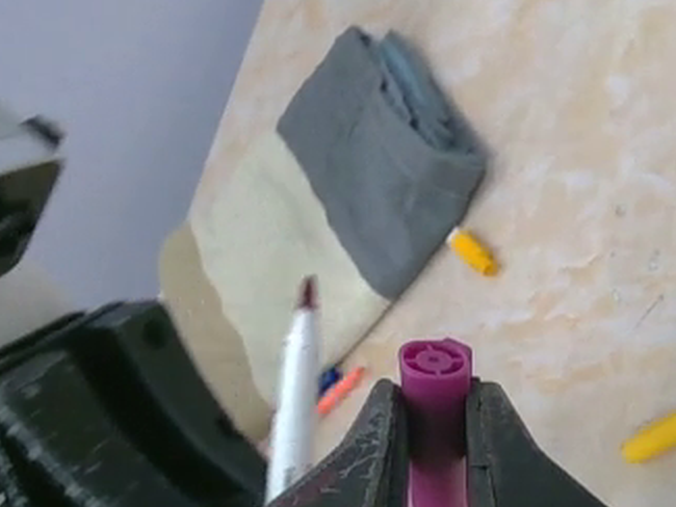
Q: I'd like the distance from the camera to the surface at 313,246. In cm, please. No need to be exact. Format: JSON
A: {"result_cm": 56}
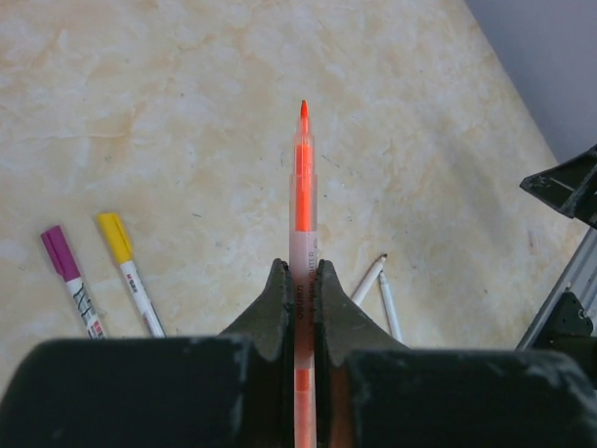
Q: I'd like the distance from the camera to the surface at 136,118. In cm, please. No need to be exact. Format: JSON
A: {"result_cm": 32}
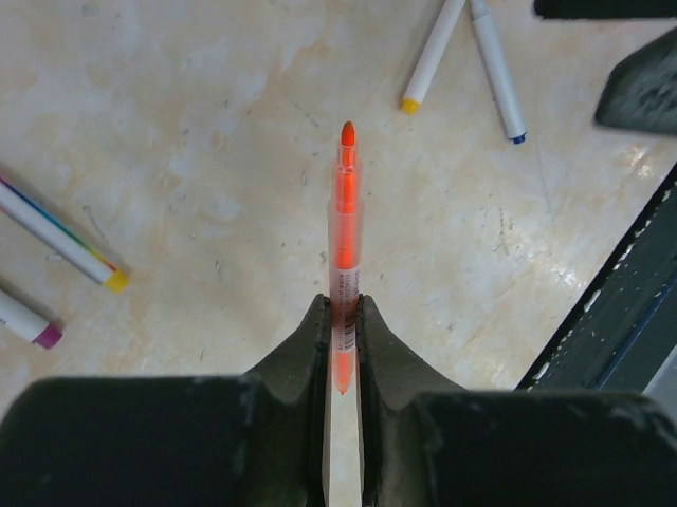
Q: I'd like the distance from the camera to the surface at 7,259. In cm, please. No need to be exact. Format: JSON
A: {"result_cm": 17}
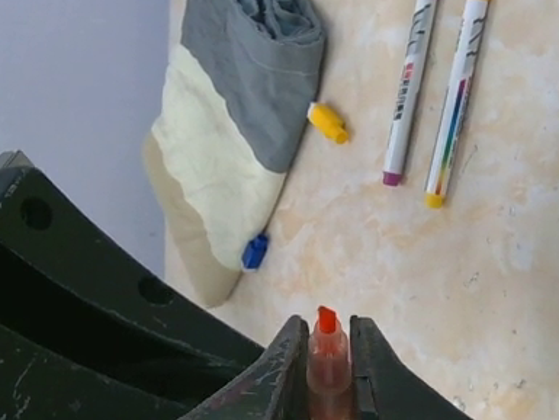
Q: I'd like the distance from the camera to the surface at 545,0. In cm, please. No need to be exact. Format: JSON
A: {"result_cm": 23}
